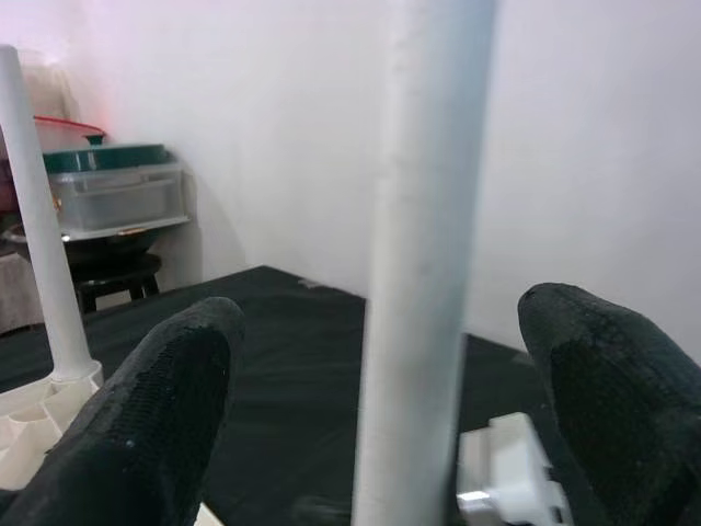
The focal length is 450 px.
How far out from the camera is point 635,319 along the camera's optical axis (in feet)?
0.25

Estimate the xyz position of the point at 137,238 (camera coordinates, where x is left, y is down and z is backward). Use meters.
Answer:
(0.476, -0.044, -0.960)

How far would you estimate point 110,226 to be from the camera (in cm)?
92.4

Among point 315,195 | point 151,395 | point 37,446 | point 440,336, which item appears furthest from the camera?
point 315,195

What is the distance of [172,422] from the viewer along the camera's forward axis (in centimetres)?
6.5

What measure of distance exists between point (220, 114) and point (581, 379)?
92.4cm

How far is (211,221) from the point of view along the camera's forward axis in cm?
98.4

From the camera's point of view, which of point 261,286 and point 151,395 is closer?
point 151,395

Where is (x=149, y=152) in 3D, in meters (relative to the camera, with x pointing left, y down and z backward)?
(0.444, -0.225, -0.946)

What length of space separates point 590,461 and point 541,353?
21 millimetres

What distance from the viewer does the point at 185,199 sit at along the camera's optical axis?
3.331 ft

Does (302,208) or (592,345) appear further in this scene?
(302,208)

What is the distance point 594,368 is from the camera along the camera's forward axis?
0.07 m

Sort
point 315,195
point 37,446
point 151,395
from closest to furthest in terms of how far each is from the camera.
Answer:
point 151,395 → point 37,446 → point 315,195

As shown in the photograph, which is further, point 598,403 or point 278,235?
point 278,235

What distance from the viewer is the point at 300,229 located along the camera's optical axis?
2.810ft

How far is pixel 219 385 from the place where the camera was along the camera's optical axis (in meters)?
0.08

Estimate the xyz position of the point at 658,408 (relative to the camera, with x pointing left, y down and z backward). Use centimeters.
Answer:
(-4.1, 2.1, -6.1)

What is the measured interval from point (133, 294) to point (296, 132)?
0.54 meters

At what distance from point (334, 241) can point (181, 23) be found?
1.754 feet

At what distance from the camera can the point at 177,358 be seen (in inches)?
2.77

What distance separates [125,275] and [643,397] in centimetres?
105.7

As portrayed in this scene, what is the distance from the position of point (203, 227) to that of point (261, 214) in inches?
7.46
